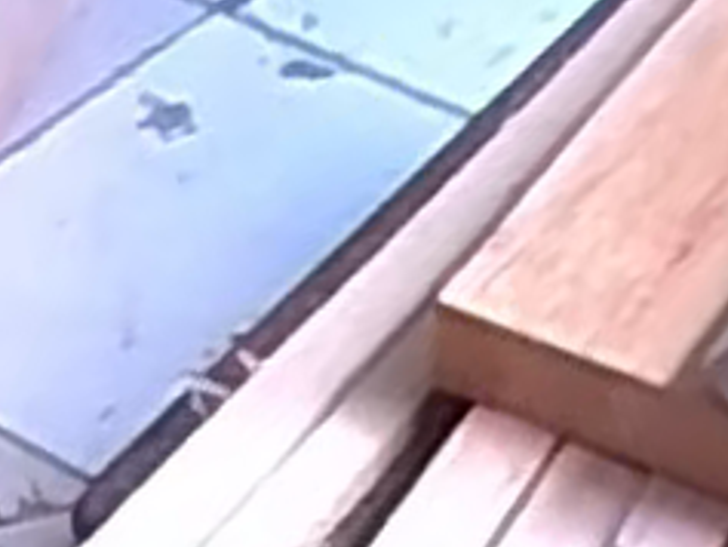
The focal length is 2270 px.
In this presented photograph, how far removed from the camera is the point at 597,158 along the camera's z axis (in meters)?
0.552

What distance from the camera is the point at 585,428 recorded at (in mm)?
500

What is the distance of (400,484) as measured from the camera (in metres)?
0.501

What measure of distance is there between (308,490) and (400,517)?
2.7 cm

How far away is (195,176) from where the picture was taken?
3.350 ft

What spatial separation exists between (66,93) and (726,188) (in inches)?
22.02

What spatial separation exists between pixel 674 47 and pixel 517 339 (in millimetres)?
128

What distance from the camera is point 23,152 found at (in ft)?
3.260

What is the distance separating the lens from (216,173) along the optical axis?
1032 mm

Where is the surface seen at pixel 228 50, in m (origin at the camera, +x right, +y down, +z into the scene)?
(-0.065, -0.107, 1.085)

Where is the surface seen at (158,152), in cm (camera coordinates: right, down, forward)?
(-9.3, -5.5, 102.2)

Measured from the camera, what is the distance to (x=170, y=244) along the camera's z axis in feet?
3.301

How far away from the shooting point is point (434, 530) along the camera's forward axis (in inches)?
19.01

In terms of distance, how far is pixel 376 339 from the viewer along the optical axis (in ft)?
1.795

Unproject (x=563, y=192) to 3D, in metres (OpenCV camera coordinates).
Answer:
(0.048, -0.019, 0.541)

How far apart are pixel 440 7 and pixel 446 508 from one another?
670mm
